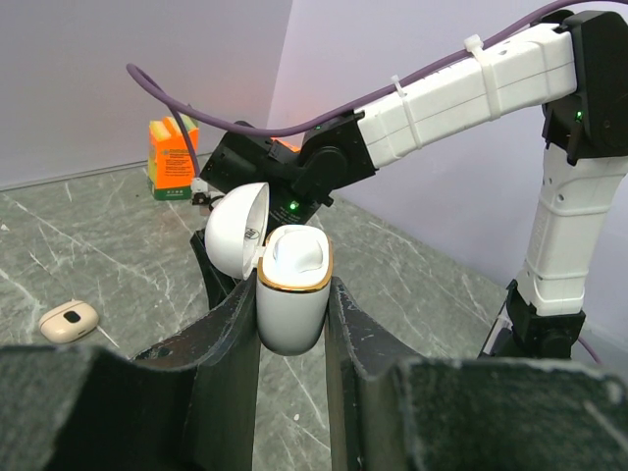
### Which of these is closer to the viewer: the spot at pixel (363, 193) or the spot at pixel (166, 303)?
spot at pixel (166, 303)

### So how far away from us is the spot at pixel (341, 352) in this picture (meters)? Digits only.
0.079

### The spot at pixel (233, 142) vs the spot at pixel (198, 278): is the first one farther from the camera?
nope

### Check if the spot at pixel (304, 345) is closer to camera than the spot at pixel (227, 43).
yep

